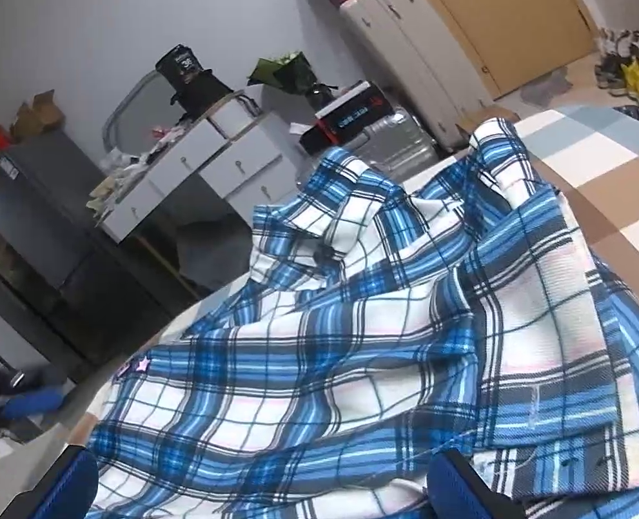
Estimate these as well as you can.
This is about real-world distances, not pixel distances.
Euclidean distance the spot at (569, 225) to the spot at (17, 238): 2.3 m
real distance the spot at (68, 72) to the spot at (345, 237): 2.1 m
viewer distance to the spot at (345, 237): 0.3 m
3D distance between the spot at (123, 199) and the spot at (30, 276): 0.9 m
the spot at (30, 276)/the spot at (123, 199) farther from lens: The spot at (30, 276)
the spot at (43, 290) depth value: 1.9 m
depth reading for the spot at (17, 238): 1.7 m
